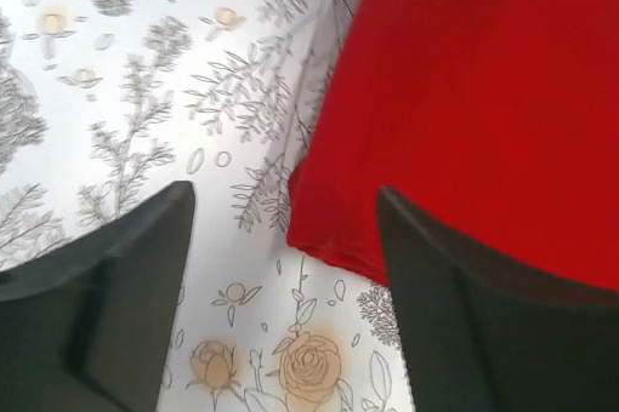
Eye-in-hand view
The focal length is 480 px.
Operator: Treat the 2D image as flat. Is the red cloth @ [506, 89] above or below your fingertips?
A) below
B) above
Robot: B
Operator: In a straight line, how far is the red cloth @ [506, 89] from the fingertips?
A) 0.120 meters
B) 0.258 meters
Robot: A
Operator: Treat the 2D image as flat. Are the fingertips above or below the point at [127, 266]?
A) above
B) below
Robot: A
